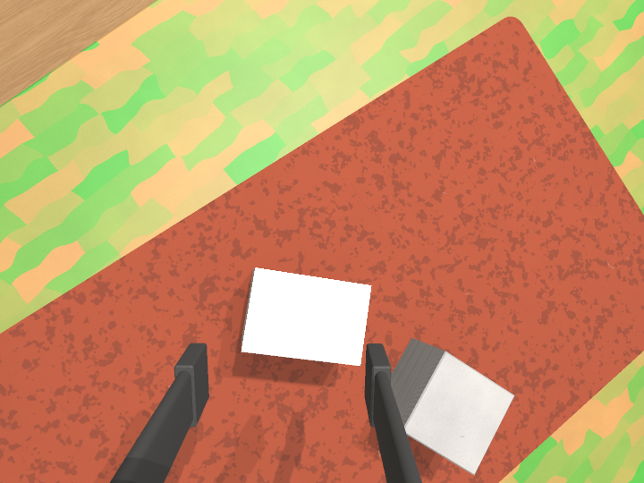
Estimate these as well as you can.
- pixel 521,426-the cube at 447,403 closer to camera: cube at 447,403
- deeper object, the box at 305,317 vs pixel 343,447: pixel 343,447
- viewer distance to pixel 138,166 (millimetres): 257
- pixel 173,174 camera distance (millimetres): 261
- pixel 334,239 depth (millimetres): 274
